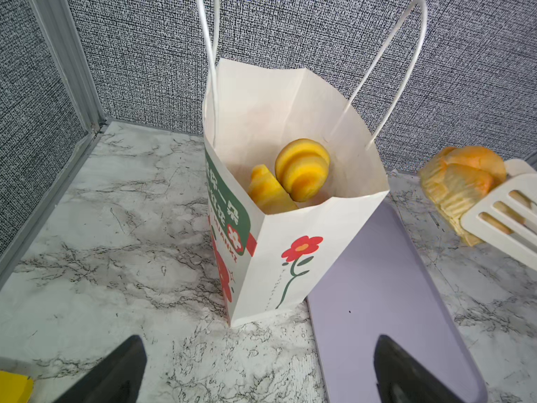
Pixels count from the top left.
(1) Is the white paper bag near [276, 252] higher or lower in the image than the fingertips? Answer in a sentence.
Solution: In the image, the white paper bag near [276, 252] appears higher than the fingertips.
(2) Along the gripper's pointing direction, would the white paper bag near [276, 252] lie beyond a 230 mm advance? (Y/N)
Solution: N
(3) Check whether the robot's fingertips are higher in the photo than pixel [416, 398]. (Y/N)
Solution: Y.
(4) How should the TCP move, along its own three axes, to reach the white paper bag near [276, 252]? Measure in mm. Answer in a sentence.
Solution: In the end effector's own frame, reaching the white paper bag near [276, 252] takes a move of 18 mm to the right, 25 mm down and 96 mm forward.
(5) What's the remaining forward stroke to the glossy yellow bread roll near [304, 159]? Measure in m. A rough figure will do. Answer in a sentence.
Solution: For the fingertips to be even with the glossy yellow bread roll near [304, 159], the arm must advance 0.18 m.
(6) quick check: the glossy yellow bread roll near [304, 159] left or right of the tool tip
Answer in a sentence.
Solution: From the hand's current position, the glossy yellow bread roll near [304, 159] is to the right.
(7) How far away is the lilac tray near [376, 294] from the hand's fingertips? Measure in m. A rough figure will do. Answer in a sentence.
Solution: The lilac tray near [376, 294] lies roughly 0.40 m from the fingertips.
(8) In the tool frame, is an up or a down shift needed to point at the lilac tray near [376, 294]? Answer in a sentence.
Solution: To aim directly at the lilac tray near [376, 294], the end effector must shift, in its own frame, down.
